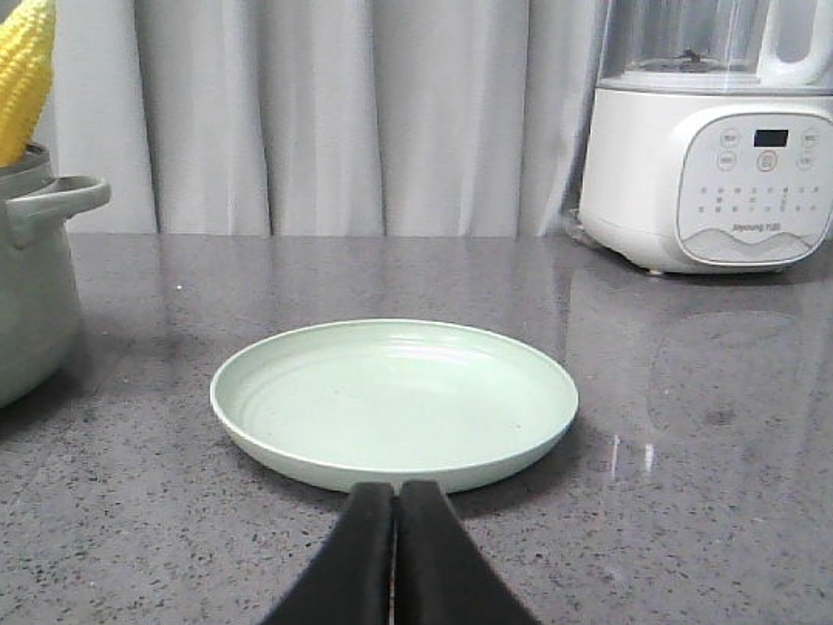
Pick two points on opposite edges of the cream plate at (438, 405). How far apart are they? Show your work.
Actual span ≈ 19.0 cm
Edges: (212, 405), (577, 405)
Apparent span = 577 − 212 = 365 px
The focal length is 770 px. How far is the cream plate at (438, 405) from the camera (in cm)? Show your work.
Depth = focal length × actual span / apparent span = 770 × 19.0 / 365 = 40.1 cm
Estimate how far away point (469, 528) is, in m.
0.345
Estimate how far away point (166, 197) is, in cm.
86.1
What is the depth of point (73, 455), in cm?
39.9
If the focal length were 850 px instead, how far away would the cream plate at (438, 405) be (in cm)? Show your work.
Depth = focal length × actual span / apparent span = 850 × 19.0 / 365 = 44.2 cm
